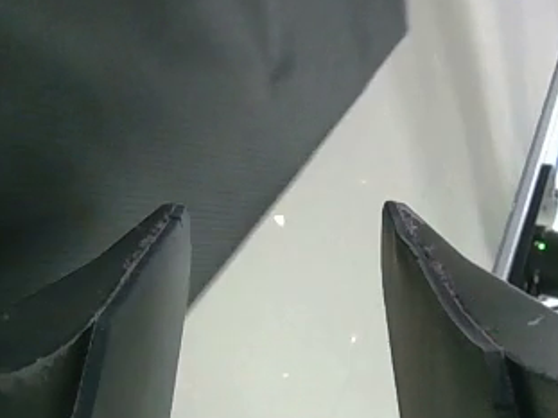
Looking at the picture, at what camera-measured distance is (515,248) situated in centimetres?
62.1

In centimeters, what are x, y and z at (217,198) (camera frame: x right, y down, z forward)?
(-1.9, -0.4, 21.3)

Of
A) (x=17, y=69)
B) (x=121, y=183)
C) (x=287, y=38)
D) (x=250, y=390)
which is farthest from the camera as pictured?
(x=250, y=390)

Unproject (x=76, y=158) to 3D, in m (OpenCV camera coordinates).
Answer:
(-0.046, -0.012, 0.158)

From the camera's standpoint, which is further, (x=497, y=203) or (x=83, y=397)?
(x=497, y=203)

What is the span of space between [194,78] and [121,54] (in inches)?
1.16

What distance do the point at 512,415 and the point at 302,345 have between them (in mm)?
254

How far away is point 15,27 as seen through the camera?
0.136 metres

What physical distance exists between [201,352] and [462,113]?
0.288 meters

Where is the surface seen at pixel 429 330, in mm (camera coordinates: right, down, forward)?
(21, 17, 99)

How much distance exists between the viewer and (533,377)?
62 millimetres

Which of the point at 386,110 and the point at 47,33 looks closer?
the point at 47,33

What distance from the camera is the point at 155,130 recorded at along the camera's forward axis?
0.180m

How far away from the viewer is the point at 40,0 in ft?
0.460

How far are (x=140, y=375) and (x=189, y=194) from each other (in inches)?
3.85

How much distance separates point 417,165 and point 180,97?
0.802 feet

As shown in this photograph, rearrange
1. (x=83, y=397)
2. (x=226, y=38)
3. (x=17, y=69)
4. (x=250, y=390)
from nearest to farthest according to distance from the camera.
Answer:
(x=83, y=397), (x=17, y=69), (x=226, y=38), (x=250, y=390)

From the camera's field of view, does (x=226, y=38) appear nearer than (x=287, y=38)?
Yes

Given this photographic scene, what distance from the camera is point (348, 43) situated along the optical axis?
27.3 cm

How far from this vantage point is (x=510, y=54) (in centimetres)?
55.5

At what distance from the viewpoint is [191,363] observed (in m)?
0.246

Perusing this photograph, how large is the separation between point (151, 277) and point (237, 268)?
0.151 metres

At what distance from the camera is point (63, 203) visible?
15.8 centimetres
